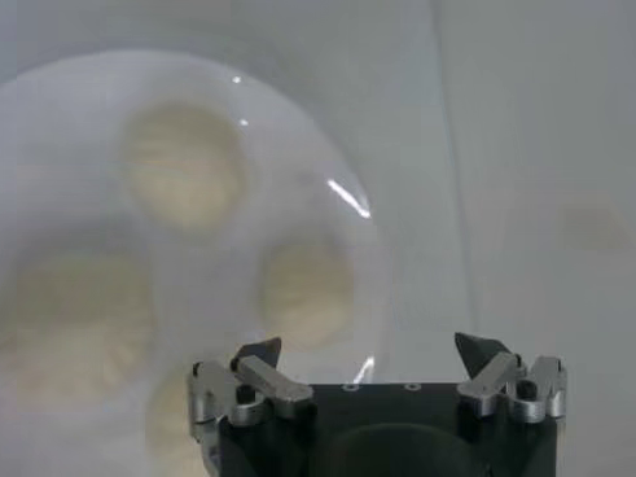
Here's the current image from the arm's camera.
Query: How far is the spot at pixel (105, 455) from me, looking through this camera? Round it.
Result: Its depth is about 26cm.
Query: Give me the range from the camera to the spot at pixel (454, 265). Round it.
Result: Roughly 44cm from the viewpoint.
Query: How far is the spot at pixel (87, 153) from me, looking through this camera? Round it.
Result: Roughly 27cm from the viewpoint.
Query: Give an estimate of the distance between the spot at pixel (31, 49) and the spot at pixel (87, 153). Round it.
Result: Looks like 7cm.
